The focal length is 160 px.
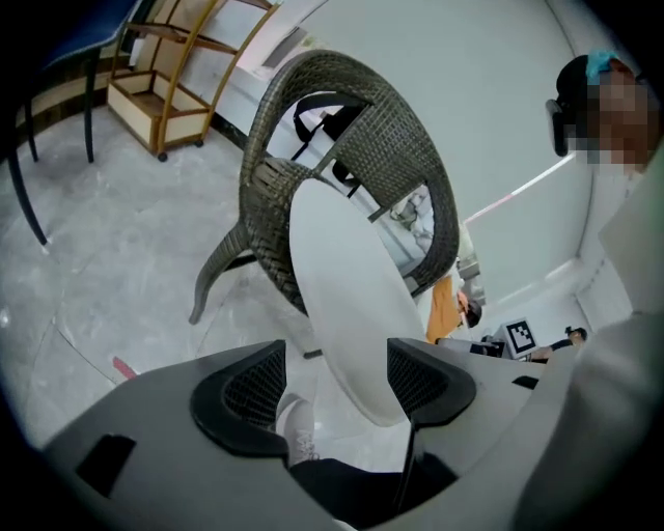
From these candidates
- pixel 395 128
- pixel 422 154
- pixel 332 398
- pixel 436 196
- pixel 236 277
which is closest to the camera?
pixel 395 128

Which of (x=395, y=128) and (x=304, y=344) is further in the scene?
(x=304, y=344)

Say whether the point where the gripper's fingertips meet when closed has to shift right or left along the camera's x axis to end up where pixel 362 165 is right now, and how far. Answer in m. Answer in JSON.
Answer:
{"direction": "right", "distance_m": 0.067}

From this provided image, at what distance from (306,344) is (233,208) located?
24.84 inches

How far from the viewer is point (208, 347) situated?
35.7cm

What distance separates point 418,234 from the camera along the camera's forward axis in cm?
93.8

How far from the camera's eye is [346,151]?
0.337 meters

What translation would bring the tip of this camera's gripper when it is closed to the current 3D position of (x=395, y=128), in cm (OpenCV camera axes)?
(14.9, -40.6, 19.9)

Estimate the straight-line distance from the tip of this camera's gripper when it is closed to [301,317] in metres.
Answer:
0.557

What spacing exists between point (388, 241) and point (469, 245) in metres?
0.882

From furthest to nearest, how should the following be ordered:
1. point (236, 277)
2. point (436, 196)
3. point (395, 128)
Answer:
point (236, 277), point (436, 196), point (395, 128)

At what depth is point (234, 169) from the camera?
61.5 cm

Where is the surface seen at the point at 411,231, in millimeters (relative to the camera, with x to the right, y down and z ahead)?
(480, -213, 907)

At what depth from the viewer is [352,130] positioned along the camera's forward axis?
29.7cm

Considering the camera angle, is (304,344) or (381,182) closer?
(381,182)

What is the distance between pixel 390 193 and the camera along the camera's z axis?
433mm

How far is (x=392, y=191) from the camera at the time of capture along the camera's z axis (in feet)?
1.410

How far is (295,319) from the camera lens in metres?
0.606

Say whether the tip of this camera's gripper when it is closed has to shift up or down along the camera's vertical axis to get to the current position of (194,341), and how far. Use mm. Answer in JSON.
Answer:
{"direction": "down", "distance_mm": 165}

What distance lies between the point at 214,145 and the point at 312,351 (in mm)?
1098

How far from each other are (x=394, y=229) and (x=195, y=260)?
3.270 ft

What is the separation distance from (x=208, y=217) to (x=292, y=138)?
0.535 metres

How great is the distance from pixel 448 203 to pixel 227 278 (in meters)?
0.744

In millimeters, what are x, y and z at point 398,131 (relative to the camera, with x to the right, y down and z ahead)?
(169, -352, 317)

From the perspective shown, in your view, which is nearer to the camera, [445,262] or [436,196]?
[445,262]

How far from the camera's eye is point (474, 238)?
1.105 meters

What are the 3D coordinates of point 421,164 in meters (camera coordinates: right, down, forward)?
(0.259, -0.302, 0.382)
